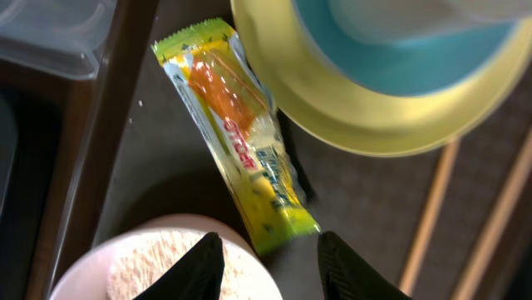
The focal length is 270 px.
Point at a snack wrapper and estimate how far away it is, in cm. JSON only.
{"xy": [200, 53], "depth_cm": 14.4}
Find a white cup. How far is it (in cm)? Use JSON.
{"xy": [376, 21], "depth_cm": 15.9}
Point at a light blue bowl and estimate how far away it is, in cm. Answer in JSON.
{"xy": [412, 67], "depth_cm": 14.9}
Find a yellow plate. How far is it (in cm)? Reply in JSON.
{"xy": [374, 124], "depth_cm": 16.8}
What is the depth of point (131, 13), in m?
0.15
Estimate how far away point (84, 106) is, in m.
0.15
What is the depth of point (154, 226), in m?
0.15
